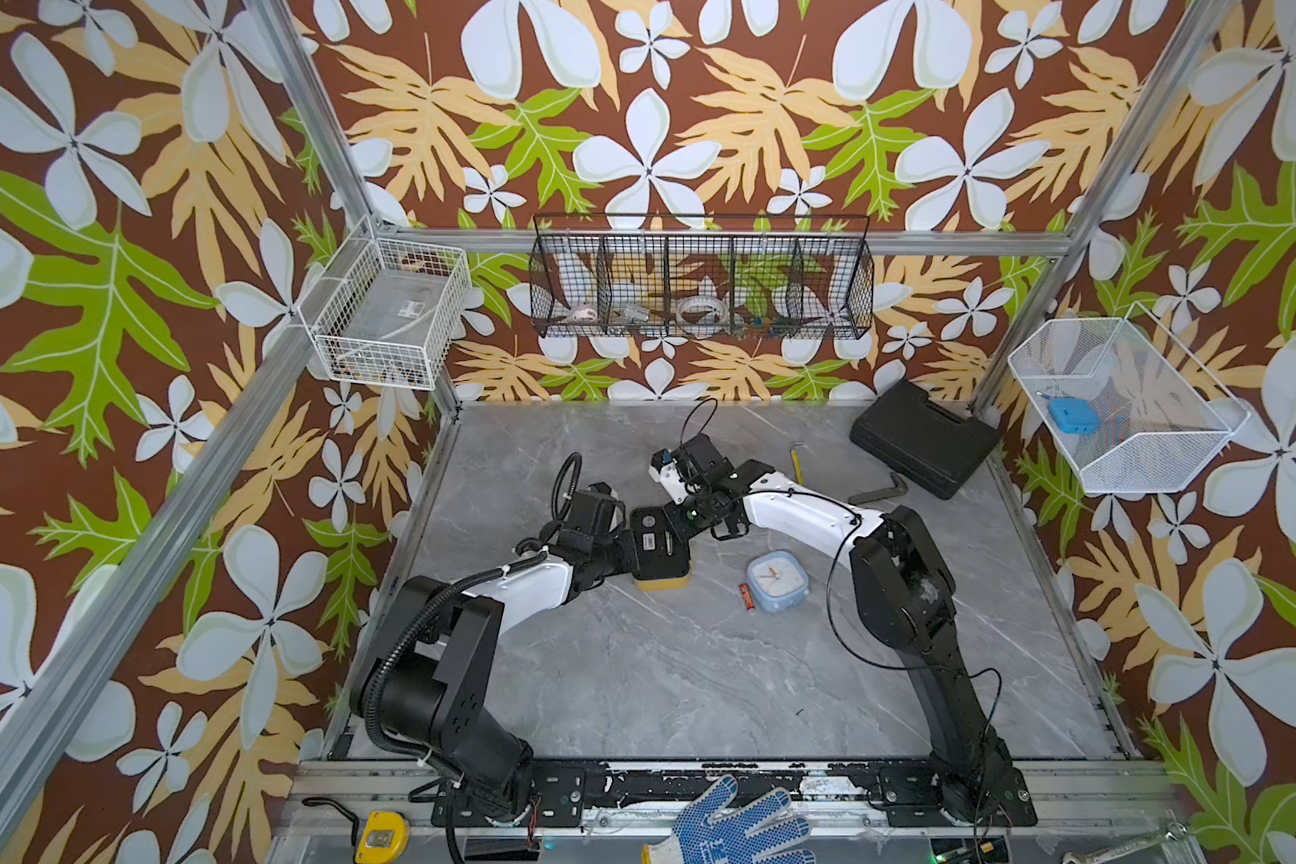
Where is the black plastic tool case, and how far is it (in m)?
(941, 447), 1.104 m
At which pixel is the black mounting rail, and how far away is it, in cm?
(838, 792), 76.8 cm
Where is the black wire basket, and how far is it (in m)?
(670, 273), 0.983 m
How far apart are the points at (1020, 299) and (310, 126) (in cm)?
122.6
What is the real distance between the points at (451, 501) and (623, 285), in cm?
52.7
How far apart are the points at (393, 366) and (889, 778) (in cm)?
91.3
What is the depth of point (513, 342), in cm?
114.4
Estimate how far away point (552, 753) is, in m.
0.797
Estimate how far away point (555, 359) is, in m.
1.176
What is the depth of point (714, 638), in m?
0.901
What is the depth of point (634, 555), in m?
0.852
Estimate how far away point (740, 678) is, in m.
0.864
